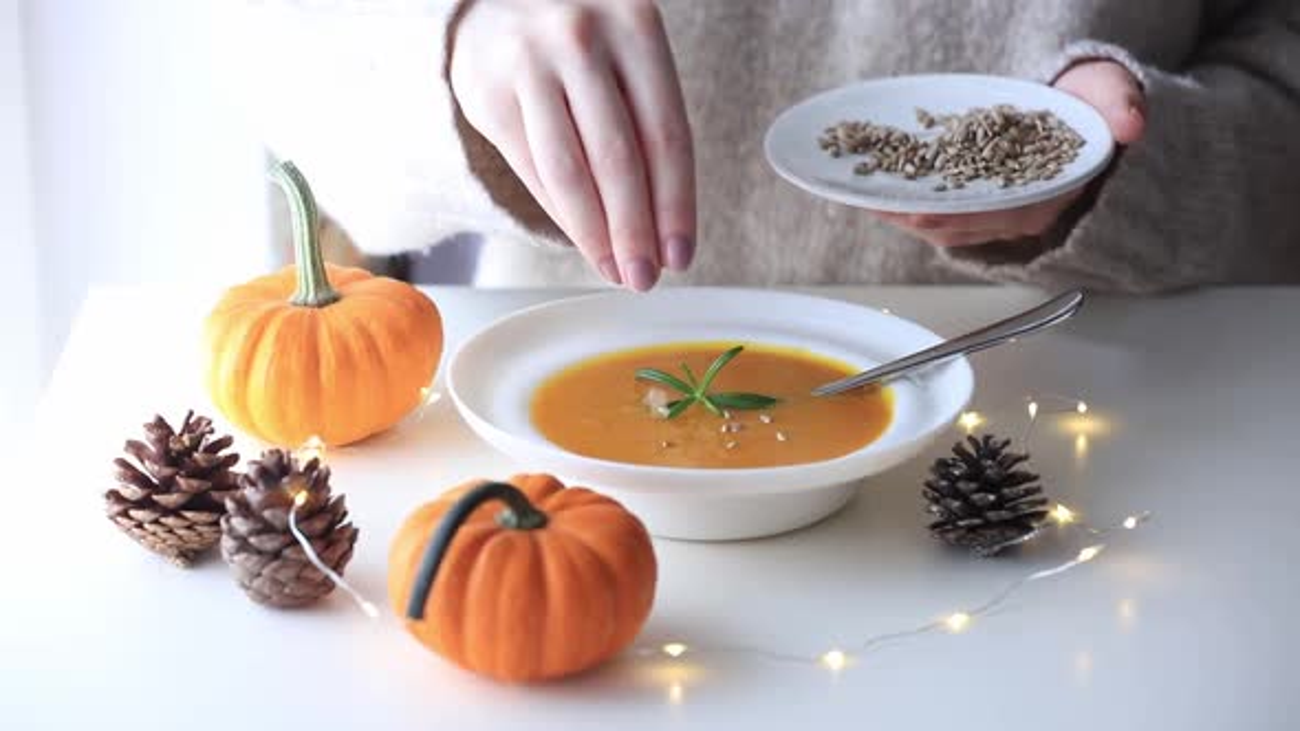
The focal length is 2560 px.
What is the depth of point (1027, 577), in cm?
102.7
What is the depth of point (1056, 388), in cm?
118.8
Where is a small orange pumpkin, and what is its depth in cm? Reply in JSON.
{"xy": [320, 344], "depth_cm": 108.7}
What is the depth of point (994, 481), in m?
1.04
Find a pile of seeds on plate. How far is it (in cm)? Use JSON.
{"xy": [961, 146], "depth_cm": 124.0}
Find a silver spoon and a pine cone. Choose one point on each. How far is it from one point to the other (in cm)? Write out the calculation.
Silver spoon: pixel (968, 342), depth ≈ 110.9 cm
Pine cone: pixel (274, 538), depth ≈ 98.9 cm
Difference across the image ≈ 29.4 cm
Depth difference = 110.9 − 98.9 = 12.0 cm
Total distance = √(difference across the image² + depth difference²) = √(29.4² + 12.0²) = 31.8 cm
